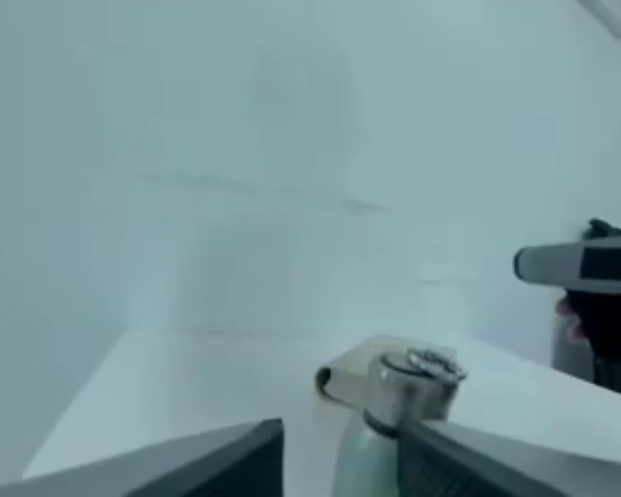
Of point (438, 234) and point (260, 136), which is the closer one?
point (260, 136)

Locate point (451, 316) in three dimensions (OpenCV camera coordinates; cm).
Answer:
(36.2, 17.5, 80.7)

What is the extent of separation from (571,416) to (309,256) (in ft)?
1.803

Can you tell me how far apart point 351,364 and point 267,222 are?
0.343 m

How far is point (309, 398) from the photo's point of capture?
1.392 ft

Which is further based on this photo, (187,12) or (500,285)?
(500,285)

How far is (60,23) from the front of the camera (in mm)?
531

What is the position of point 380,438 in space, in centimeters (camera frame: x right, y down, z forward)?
(3.8, 10.7, 17.0)

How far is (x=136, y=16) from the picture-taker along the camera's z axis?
57.5cm

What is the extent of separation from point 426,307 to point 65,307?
0.786 meters

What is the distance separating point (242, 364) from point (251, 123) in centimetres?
45.9

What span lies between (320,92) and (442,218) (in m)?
0.417

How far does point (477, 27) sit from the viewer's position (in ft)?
2.668

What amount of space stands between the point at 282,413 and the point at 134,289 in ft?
1.295

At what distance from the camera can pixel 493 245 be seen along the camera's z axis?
84.2 cm

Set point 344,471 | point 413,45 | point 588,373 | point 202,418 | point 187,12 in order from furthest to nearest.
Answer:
point 588,373 > point 413,45 > point 187,12 > point 202,418 > point 344,471

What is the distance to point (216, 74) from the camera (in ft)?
2.063

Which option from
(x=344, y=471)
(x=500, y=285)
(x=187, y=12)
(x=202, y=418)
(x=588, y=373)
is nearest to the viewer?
(x=344, y=471)

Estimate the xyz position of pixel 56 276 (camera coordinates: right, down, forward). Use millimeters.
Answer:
(-482, 50, 560)

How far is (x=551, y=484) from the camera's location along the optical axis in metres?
0.055

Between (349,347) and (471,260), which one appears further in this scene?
(471,260)

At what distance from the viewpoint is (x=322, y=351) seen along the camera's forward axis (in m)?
0.621

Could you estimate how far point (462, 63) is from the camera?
31.41 inches
